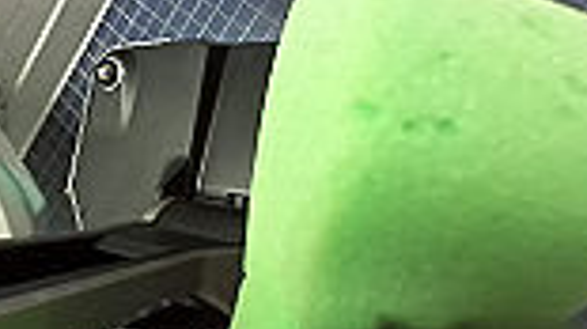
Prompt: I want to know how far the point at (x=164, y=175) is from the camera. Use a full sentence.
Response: The camera sees the point at (x=164, y=175) at a depth of 454 mm.

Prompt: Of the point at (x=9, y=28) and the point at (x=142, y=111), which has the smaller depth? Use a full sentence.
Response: Comparing the point at (x=9, y=28) and the point at (x=142, y=111), the smaller distance from the camera belongs to the point at (x=142, y=111).

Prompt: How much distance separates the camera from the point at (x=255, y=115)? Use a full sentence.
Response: The point at (x=255, y=115) sits 504 mm from the camera.

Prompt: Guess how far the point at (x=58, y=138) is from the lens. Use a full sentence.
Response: In this image, the depth of the point at (x=58, y=138) is roughly 972 mm.

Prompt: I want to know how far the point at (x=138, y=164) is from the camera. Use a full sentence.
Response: The point at (x=138, y=164) has a depth from the camera of 509 mm.

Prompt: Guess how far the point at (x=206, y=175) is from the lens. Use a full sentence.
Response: The point at (x=206, y=175) sits 504 mm from the camera.

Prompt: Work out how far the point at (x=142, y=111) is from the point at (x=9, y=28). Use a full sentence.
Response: The straight-line distance between the point at (x=142, y=111) and the point at (x=9, y=28) is 606 mm.

